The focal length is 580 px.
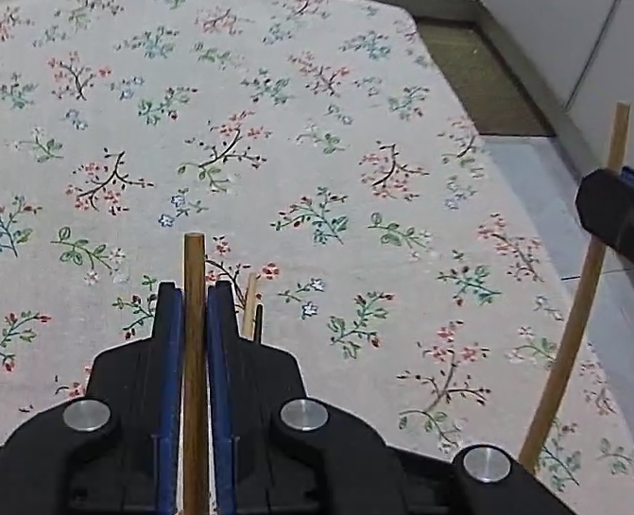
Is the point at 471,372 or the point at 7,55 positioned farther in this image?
the point at 7,55

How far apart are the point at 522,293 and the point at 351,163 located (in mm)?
152

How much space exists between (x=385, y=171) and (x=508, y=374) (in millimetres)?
171

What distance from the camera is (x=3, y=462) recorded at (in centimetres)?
6.7

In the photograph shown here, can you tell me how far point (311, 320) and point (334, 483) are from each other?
0.853 ft

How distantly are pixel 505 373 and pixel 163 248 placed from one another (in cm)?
21.9

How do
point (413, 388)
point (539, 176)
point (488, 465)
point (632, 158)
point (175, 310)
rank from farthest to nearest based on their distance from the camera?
point (539, 176), point (632, 158), point (413, 388), point (175, 310), point (488, 465)

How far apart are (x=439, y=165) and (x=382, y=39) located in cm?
16.6

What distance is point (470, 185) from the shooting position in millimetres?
428

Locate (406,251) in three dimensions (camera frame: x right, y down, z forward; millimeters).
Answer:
(59, -3, 379)

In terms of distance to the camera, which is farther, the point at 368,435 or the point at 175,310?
the point at 175,310

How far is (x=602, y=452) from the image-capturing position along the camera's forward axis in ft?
1.017

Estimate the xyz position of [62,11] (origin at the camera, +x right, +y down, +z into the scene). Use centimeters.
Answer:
(-22.2, -21.7, 44.8)

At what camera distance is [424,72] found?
50.6 cm

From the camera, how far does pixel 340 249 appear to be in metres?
0.368

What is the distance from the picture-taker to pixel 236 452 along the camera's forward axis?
0.258 feet

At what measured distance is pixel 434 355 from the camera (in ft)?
1.099

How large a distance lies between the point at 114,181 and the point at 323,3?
12.22 inches

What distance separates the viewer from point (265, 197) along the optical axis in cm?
38.1

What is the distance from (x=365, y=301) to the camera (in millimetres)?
349

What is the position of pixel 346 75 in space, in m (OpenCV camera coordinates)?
(0.028, -0.153, 0.478)

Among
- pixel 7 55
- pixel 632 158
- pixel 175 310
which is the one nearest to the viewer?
pixel 175 310

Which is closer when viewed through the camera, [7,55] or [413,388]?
[413,388]
